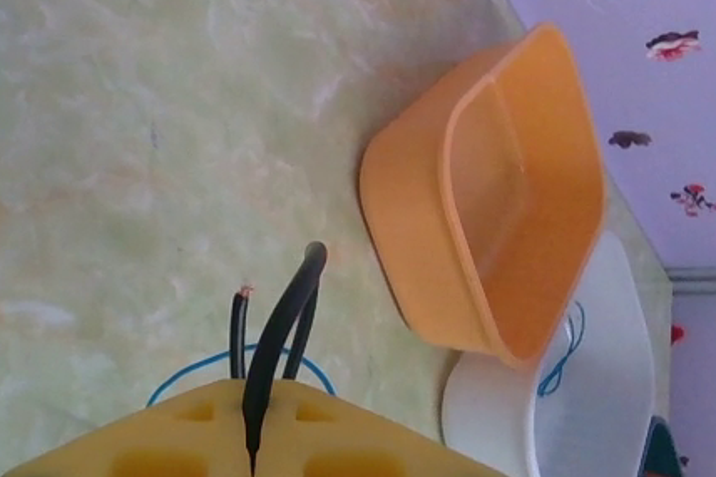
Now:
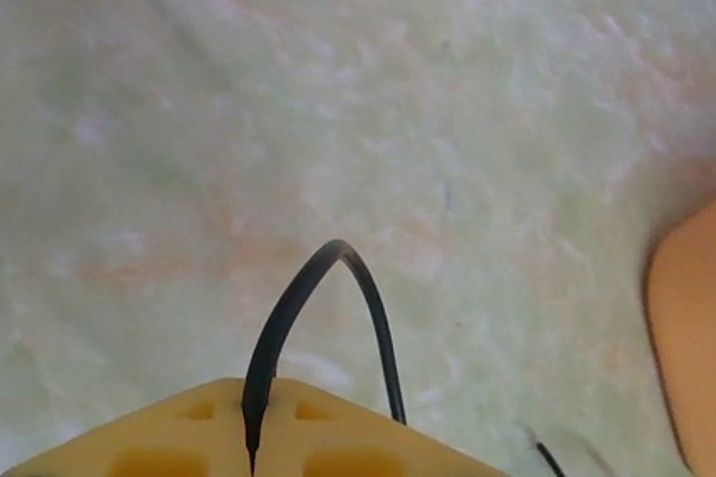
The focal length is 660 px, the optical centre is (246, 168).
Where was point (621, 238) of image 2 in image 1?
[332, 148]
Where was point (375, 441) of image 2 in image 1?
on the gripper
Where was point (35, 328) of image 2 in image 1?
out of view
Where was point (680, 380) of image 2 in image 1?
[390, 259]
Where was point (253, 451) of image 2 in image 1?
on the gripper
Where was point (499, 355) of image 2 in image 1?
[223, 269]
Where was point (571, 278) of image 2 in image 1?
[287, 190]
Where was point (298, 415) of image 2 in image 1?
on the gripper
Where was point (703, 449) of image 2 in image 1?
[414, 310]
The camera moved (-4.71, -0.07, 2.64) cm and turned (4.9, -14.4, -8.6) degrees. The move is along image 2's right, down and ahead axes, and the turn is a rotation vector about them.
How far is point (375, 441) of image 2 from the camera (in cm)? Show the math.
In image 1: it moves with the camera, so can't triangulate
Depth by eye ≈ 7.2 cm
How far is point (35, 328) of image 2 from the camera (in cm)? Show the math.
In image 1: out of view, so can't triangulate
Depth by eye ≈ 17.1 cm
